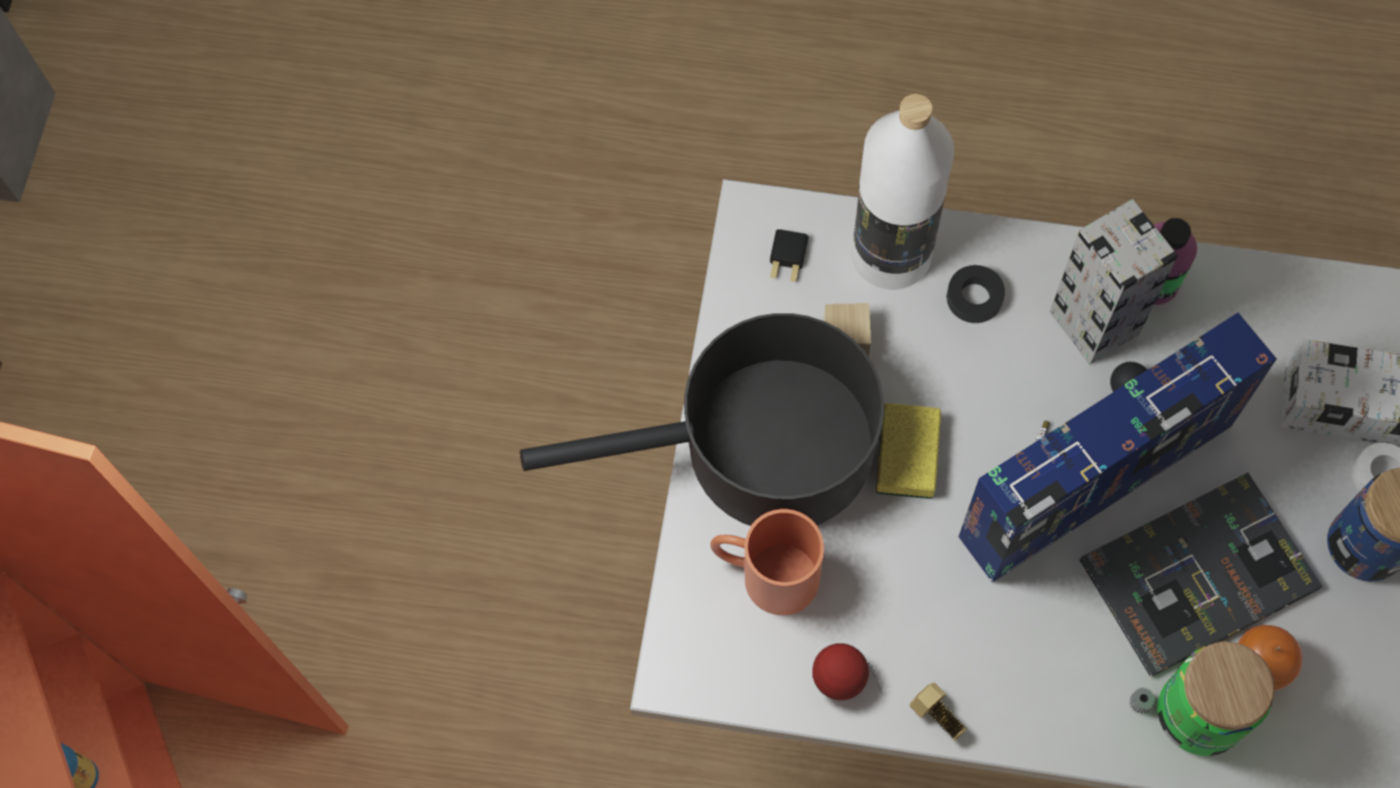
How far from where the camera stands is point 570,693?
108.80 inches

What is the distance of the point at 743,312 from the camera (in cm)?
205.7

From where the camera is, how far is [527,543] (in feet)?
9.351

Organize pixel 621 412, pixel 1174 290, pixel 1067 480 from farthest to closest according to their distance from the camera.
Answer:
pixel 621 412, pixel 1174 290, pixel 1067 480

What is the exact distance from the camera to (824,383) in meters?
2.019

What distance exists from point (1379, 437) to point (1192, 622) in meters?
0.286

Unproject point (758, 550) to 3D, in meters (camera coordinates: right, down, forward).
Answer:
(0.060, 0.160, 1.941)

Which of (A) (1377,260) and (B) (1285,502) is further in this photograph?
(A) (1377,260)

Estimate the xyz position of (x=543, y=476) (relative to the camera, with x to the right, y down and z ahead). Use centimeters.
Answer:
(-23.8, 12.6, 288.9)

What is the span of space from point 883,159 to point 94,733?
1316mm

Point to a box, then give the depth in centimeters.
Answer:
(1111,281), 186.3 centimeters

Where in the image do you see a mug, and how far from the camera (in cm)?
(779,559), 194.8 cm

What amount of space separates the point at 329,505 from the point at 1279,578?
1.494m

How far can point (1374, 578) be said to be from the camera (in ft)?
6.279

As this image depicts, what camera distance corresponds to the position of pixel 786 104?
3123 millimetres

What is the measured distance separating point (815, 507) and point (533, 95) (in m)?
1.434

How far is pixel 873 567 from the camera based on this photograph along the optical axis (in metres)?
1.947

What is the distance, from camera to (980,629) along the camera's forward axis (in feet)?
6.300
